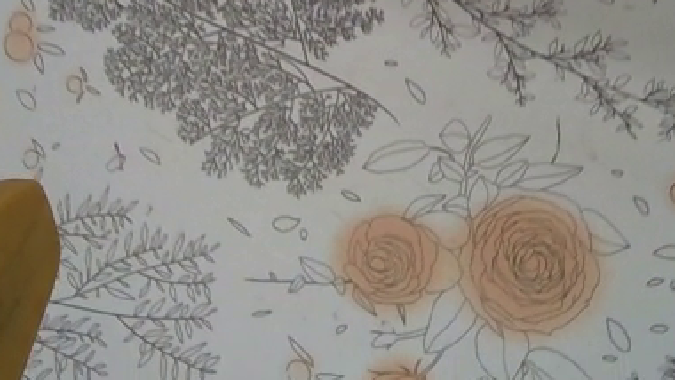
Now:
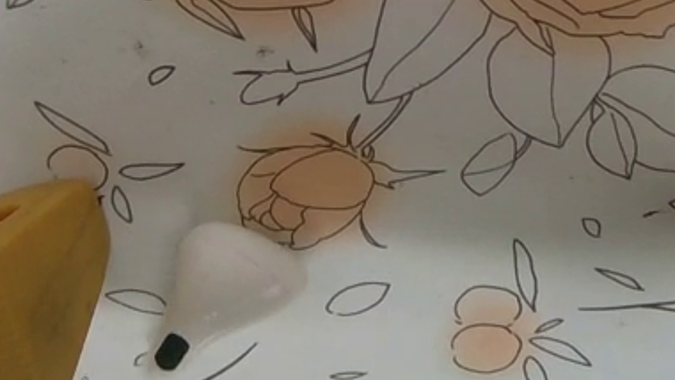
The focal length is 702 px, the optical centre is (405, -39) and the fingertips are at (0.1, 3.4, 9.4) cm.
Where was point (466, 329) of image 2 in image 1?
out of view
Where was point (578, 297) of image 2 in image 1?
out of view
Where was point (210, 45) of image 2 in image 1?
[363, 317]
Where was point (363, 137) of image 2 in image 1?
[421, 371]
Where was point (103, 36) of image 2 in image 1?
[321, 309]
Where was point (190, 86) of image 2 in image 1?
[352, 336]
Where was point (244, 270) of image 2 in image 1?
out of view
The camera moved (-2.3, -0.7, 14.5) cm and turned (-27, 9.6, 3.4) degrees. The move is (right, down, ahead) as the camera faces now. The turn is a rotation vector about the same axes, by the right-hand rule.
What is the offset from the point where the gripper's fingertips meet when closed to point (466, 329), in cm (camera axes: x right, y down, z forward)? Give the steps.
Same point in image 1: out of view, so can't triangulate
Depth ≈ 10.2 cm
Right of the camera = (x - centre x) · depth / focal length = (466 - 405) · 10.2 / 702 = 0.9 cm
Down from the camera = (y - centre y) · depth / focal length = (329 - (-39)) · 10.2 / 702 = 5.3 cm
From the fingertips = (right, down, depth) - fingertips = (0.9, 5.3, 10.2) - (0.1, 3.4, 9.4) = (0.8, 1.9, 0.8) cm
Would the fingertips close on that exact spot? no
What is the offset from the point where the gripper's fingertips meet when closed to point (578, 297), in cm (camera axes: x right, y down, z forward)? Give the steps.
Same point in image 1: out of view, so can't triangulate
Depth ≈ 10.0 cm
Right of the camera = (x - centre x) · depth / focal length = (578 - 405) · 10.0 / 702 = 2.5 cm
Down from the camera = (y - centre y) · depth / focal length = (297 - (-39)) · 10.0 / 702 = 4.8 cm
From the fingertips = (right, down, depth) - fingertips = (2.5, 4.8, 10.0) - (0.1, 3.4, 9.4) = (2.4, 1.4, 0.6) cm
Would the fingertips close on that exact spot? maybe
